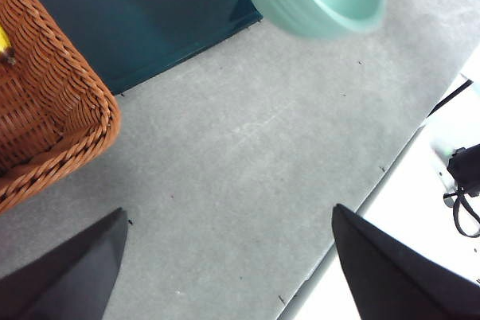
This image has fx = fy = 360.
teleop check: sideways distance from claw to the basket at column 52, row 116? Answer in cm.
Left: 15 cm

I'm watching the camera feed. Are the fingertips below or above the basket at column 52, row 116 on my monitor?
Below

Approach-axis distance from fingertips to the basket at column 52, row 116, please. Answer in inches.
7 in

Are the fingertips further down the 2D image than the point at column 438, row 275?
No

